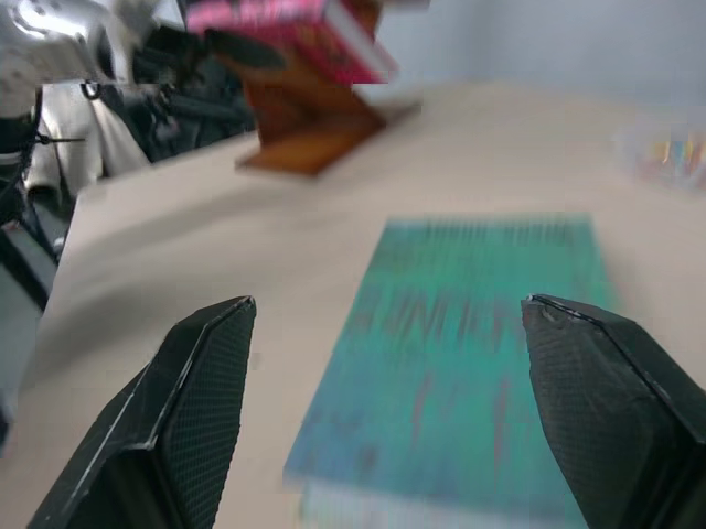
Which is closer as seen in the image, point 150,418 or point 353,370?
point 150,418

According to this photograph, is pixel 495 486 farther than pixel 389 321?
No

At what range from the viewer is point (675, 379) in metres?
0.06

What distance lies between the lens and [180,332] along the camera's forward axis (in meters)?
0.08

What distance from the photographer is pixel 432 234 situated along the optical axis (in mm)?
360

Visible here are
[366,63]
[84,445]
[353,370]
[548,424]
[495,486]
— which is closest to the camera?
[84,445]

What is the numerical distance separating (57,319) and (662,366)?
1.636 ft

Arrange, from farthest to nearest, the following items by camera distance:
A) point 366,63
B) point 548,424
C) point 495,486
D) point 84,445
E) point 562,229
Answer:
point 366,63
point 562,229
point 495,486
point 548,424
point 84,445

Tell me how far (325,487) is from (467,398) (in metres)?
0.08

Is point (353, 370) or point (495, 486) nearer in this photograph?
point (495, 486)

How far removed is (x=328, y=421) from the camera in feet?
0.76

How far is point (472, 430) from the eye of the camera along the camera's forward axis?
8.24 inches

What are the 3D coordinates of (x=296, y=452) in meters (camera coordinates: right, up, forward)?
(-0.026, -0.094, 0.218)

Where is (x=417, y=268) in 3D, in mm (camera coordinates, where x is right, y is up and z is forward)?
(52, -2, 326)

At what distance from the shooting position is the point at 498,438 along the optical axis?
0.667 feet

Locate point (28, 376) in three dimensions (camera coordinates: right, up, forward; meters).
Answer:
(-0.272, -0.095, 0.366)

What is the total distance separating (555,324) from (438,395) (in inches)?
6.13

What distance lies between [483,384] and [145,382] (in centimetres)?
19.8

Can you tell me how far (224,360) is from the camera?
0.266ft

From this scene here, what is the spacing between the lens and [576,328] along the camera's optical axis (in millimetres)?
77

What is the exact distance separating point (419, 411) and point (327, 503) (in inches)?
2.70

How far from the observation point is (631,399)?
62 millimetres

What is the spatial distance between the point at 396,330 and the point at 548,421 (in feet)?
0.63
